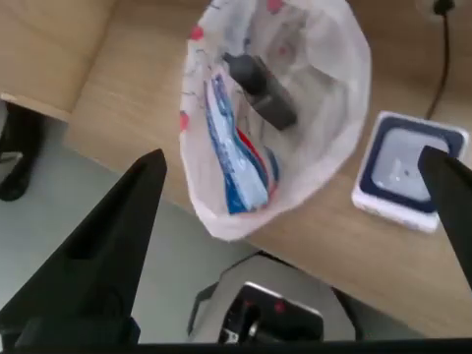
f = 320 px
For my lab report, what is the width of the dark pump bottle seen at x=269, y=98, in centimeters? 4.2
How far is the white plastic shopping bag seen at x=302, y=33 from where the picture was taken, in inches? 17.6
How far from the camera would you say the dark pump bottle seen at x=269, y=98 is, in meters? 0.395
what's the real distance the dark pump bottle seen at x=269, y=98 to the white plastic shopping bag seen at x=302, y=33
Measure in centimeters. 12.5
